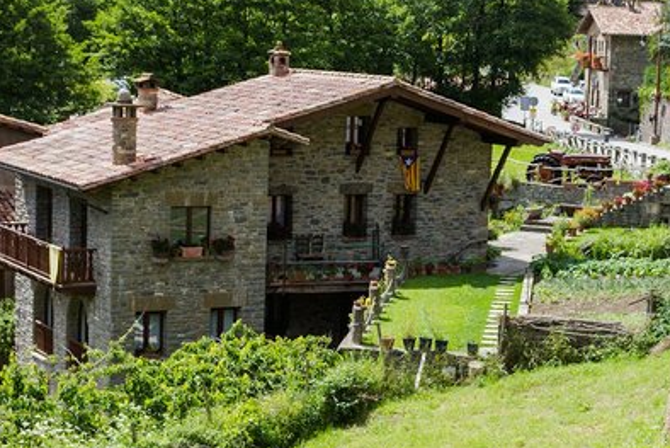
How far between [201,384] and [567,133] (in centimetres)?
4991

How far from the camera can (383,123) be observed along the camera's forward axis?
1462 inches

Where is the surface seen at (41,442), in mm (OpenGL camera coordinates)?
(-4396, -3271, -21634)

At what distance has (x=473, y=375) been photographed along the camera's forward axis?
87.2 feet

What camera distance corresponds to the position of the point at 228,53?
2208 inches

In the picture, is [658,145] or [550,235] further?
[658,145]

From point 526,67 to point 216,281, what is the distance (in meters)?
34.4

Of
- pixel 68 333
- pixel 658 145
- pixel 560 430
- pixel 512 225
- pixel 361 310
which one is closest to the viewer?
pixel 560 430

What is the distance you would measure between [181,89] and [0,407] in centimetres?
3529

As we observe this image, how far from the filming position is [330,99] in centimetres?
3551

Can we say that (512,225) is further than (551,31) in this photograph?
No

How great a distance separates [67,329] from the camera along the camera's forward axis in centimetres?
3459

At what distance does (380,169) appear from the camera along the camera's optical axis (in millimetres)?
37284

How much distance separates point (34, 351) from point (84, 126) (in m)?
6.11

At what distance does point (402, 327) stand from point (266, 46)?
29.8m

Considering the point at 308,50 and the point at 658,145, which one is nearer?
the point at 308,50

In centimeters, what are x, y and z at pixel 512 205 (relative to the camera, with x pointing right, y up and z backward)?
(627, 67, -5012)

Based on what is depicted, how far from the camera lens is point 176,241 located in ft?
108

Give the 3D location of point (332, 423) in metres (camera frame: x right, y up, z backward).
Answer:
(-0.05, -3.45, -24.65)

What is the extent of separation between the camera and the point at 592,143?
63180 millimetres

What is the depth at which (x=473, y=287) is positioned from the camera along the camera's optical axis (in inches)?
1378

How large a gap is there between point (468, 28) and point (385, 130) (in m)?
28.4

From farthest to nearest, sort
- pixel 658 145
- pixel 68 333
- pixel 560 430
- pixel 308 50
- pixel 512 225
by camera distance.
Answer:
pixel 658 145
pixel 308 50
pixel 512 225
pixel 68 333
pixel 560 430
